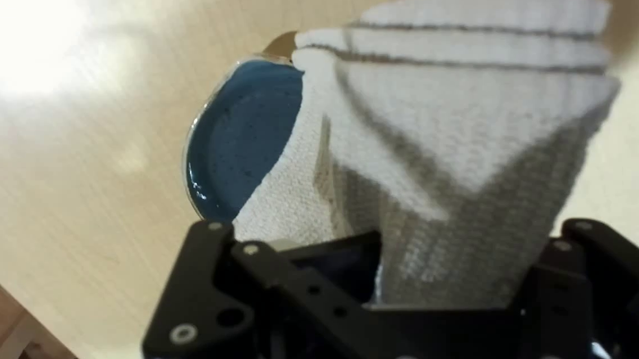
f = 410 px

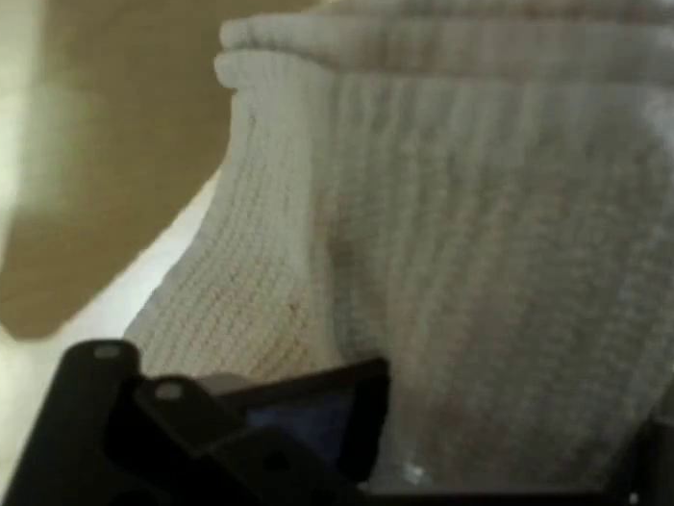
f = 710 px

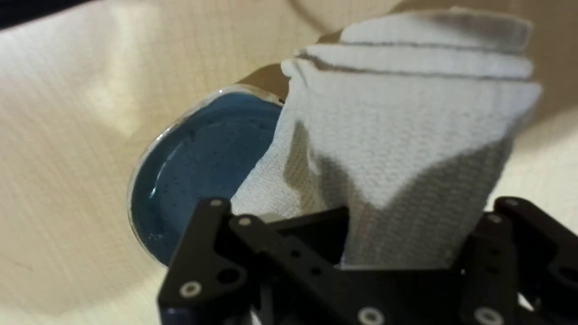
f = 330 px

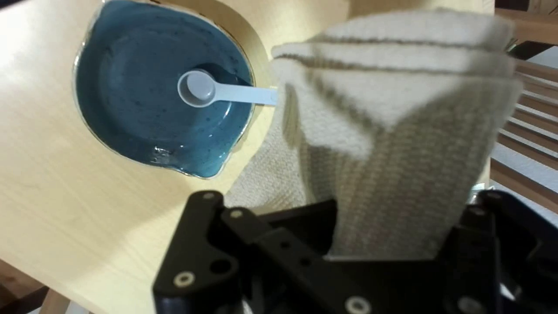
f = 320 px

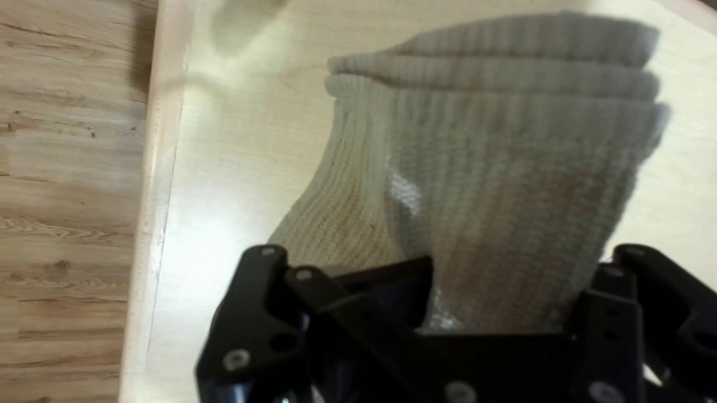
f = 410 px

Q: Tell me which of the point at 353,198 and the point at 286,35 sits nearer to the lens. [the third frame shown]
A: The point at 353,198
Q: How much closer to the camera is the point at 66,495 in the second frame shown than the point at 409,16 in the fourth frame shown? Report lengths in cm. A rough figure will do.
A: 4 centimeters
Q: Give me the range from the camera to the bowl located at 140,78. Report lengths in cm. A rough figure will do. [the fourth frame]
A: Approximately 35 centimeters
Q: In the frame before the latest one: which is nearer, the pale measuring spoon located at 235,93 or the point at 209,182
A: The pale measuring spoon located at 235,93
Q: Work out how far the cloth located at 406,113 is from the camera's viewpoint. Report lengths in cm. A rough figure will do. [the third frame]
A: Approximately 12 centimeters
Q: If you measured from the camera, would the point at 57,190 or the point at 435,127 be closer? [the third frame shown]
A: The point at 435,127
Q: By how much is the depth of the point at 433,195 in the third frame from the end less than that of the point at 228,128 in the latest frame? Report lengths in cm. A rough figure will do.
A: 23 centimeters
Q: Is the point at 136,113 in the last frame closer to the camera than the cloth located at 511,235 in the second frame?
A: No
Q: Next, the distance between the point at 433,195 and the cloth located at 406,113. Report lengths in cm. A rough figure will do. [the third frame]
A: Approximately 3 centimeters
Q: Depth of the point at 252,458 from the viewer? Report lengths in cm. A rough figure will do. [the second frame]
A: Approximately 9 centimeters
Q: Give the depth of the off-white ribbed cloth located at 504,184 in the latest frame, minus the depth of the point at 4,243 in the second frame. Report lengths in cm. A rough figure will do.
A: -11 centimeters
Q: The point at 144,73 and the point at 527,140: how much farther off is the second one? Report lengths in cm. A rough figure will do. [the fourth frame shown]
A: Approximately 38 centimeters
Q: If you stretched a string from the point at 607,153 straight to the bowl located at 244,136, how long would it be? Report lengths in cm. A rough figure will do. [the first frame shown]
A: Approximately 37 centimeters
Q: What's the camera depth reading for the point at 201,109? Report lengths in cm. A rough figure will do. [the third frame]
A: Approximately 21 centimeters
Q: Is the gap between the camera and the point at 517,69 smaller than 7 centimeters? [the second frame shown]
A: No
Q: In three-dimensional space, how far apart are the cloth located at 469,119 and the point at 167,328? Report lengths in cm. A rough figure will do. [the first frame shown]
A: Approximately 10 centimeters
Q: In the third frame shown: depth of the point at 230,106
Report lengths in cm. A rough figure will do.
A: Approximately 23 centimeters
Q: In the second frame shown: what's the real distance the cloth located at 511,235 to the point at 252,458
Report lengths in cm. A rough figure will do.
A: Approximately 6 centimeters
